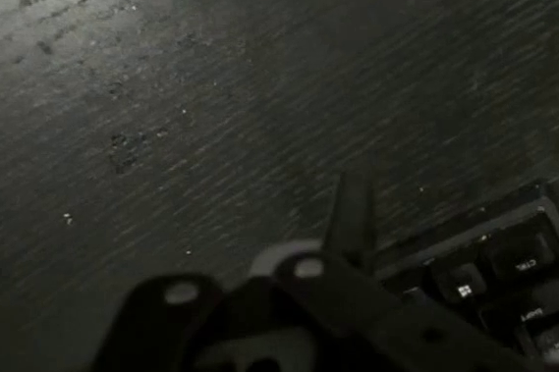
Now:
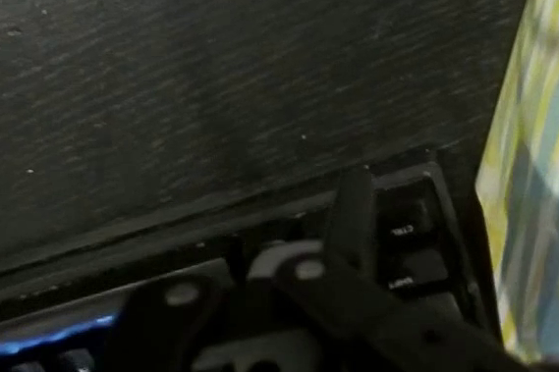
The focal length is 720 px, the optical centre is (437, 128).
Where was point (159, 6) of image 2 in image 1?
[279, 91]
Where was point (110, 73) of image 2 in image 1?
[245, 156]
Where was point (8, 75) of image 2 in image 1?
[160, 170]
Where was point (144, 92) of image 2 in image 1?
[276, 169]
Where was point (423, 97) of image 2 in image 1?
[526, 137]
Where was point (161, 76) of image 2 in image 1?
[288, 152]
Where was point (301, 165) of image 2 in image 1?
[421, 215]
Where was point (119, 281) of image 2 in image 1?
hidden
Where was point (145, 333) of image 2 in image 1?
on the gripper
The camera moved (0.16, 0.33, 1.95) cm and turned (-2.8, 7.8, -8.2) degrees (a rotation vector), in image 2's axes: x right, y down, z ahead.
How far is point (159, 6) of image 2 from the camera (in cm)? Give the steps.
In image 1: (279, 91)
Lens distortion: small
Corrected for the turn = (279, 91) rotated by (2.8, -7.8, 8.2) degrees = (182, 23)
Parallax in x = 182 - 159 = 23 px
Pixels from centre = 182 - 437 = -255 px
Depth = (focal length * move right - pixels from centre * move ahead) / parallax = (720 * 0.16 - (-255) * 1.95) / 23 = (115.2 - (-497.25)) / 23 = 612.45 / 23 = 26.6 cm
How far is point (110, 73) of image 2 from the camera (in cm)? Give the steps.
In image 1: (245, 156)
Lens distortion: small
Corrected for the turn = (245, 156) rotated by (2.8, -7.8, 8.2) degrees = (136, 85)
Parallax in x = 136 - 110 = 26 px
Pixels from centre = 136 - 437 = -301 px
Depth = (focal length * move right - pixels from centre * move ahead) / parallax = (720 * 0.16 - (-301) * 1.95) / 26 = (115.2 - (-586.95)) / 26 = 702.15 / 26 = 27.0 cm
